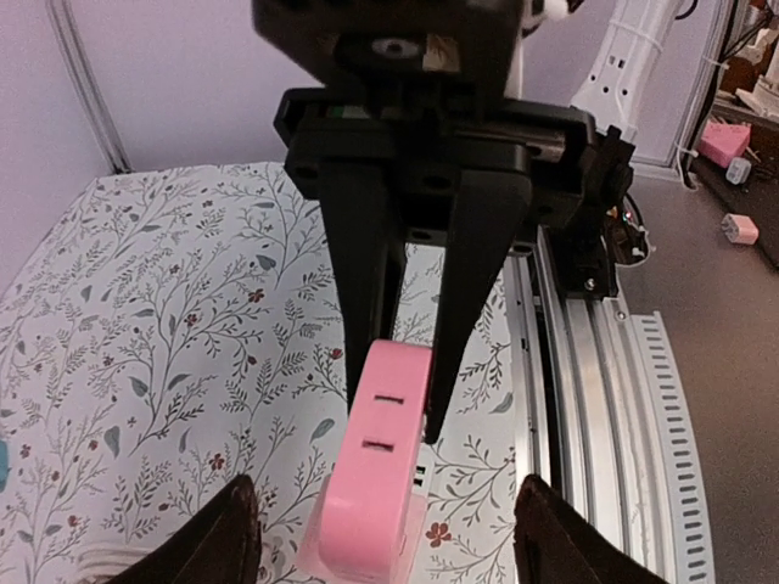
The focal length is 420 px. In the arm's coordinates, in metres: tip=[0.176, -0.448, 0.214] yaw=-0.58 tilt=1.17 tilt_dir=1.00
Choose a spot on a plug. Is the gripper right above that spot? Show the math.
Plug: at (380, 475)
Spot straight below the gripper: (386, 501)
Gap right in the picture ≈ -0.001 m
Gap up in the picture ≈ 0.003 m
Picture right, in the arm's axes = (cos(yaw), sin(yaw)) = (cos(-0.58), sin(-0.58)) = (0.836, -0.548)
Picture up, in the arm's axes = (-sin(yaw), cos(yaw)) = (0.548, 0.836)
Move = gap right × picture right + gap up × picture up = -0.001 × (0.836, -0.548) + 0.003 × (0.548, 0.836) = (0.001, 0.003) m
Target = tip + move = (0.176, -0.448) + (0.001, 0.003) = (0.177, -0.445) m
Distance to move = √(0.001² + 0.003²) = 0.003 m
Lined up (within 0.02 m)? 0.003 < 0.02, so yes
